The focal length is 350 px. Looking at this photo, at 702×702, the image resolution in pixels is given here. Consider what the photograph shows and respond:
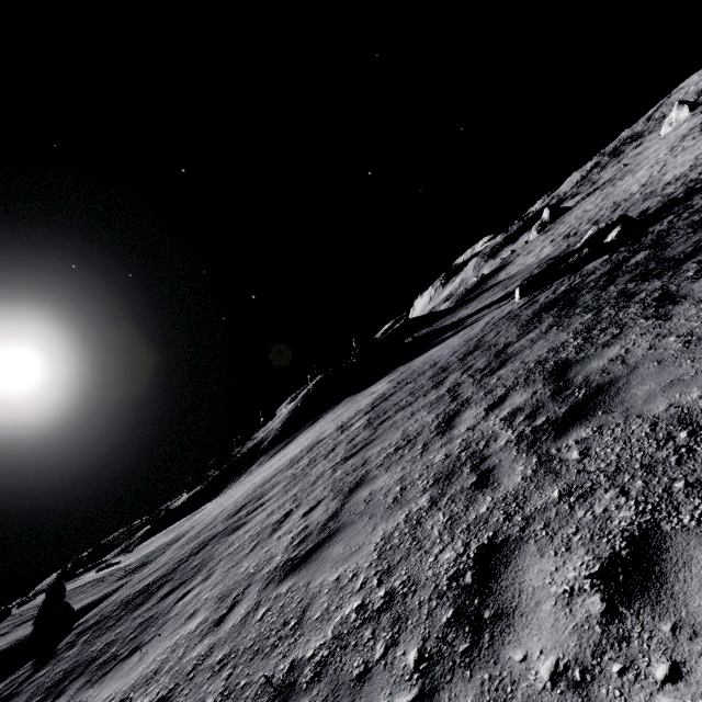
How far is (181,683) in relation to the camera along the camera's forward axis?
4.04 m

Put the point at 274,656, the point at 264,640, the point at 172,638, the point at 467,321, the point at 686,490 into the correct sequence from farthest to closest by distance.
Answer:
the point at 467,321, the point at 172,638, the point at 264,640, the point at 274,656, the point at 686,490

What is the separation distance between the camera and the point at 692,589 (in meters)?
1.84

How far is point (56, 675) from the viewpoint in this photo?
7.02 m

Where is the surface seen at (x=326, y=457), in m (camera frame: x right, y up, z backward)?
(-0.78, -3.40, -11.15)

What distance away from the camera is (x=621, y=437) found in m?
3.31

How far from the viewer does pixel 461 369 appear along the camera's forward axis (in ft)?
35.3

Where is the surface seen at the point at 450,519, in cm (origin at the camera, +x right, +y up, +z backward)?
(107, -181, -378)

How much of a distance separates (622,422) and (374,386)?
17.9 m

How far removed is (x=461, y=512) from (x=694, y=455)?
2.04 metres

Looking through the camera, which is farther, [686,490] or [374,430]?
[374,430]

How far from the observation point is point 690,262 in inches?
270

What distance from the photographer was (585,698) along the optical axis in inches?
67.1

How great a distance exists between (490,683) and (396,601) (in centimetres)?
121

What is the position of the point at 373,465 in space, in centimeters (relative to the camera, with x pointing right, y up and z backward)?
(46, -235, -721)

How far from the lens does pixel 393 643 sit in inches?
107

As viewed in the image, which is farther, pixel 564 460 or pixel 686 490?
pixel 564 460

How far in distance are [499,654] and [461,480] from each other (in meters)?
2.31

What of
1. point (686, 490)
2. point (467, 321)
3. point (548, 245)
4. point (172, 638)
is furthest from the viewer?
point (548, 245)

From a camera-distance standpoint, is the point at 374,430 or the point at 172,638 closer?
the point at 172,638

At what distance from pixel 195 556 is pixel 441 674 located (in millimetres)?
9470

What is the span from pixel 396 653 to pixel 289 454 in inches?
636

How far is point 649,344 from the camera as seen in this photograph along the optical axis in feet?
15.3
